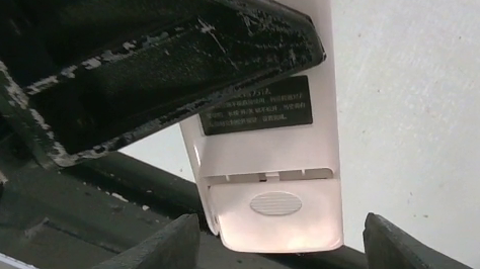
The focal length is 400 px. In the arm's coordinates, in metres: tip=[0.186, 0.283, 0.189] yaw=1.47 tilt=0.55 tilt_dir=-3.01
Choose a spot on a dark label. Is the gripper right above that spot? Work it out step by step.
Dark label: at (281, 104)
Where the gripper would land: (282, 215)
Offset right in the picture ≈ 0.002 m
Offset up in the picture ≈ 0.044 m
Picture right, in the arm's axes = (cos(yaw), sin(yaw)) = (cos(1.47), sin(1.47)) = (0.101, 0.995)
Picture up, in the arm's axes = (-sin(yaw), cos(yaw)) = (-0.995, 0.101)
Move = offset right × picture right + offset up × picture up = 0.002 × (0.101, 0.995) + 0.044 × (-0.995, 0.101) = (-0.044, 0.006) m
Goal = tip + move = (0.186, 0.283) + (-0.044, 0.006) = (0.142, 0.289) m
Distance to move = √((-0.044)² + 0.006²) = 0.044 m
Lined up (within 0.02 m)? 0.044 ≥ 0.02, so no
